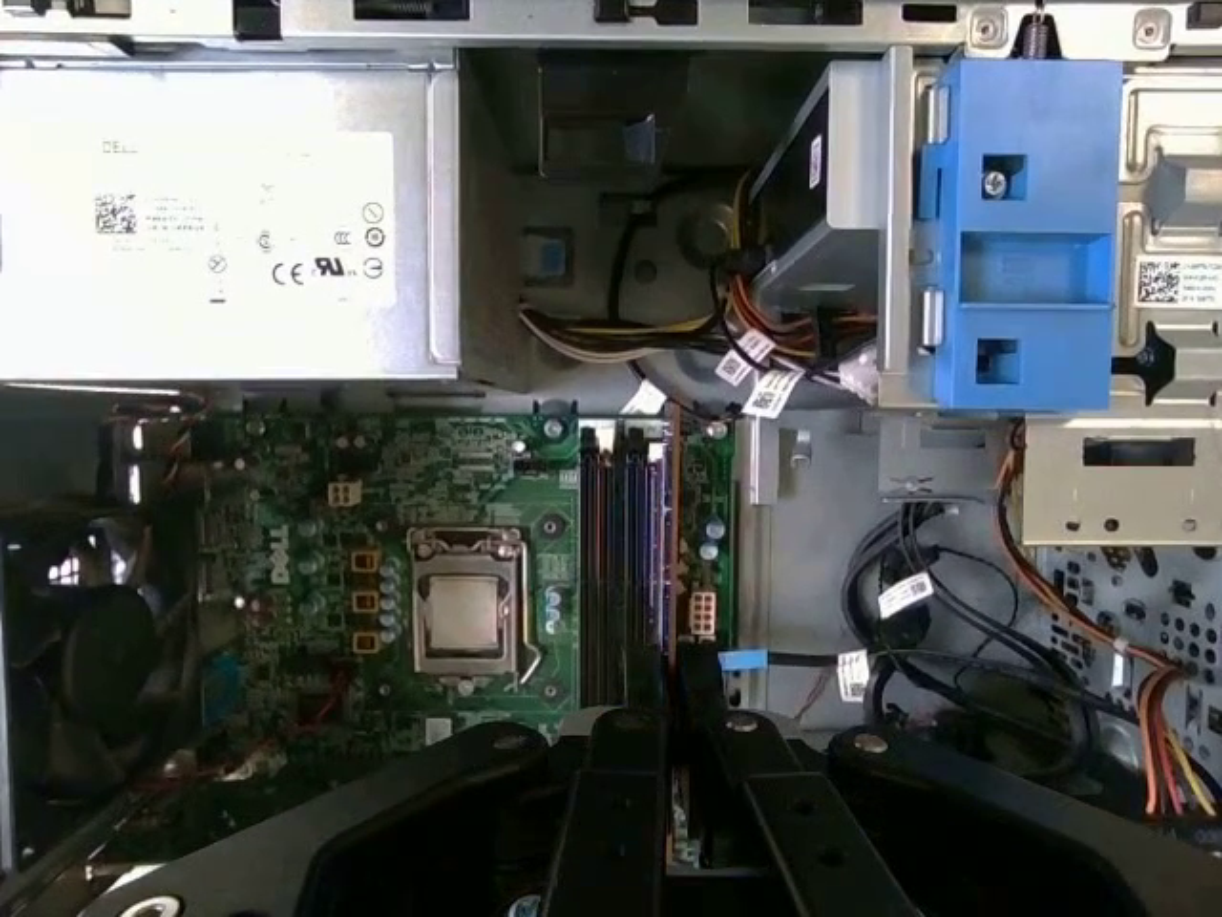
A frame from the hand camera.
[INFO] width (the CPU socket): 0.051 m
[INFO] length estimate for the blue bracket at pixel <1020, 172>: 0.081 m
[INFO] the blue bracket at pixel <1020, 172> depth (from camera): 0.179 m
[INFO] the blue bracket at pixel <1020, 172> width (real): 0.042 m
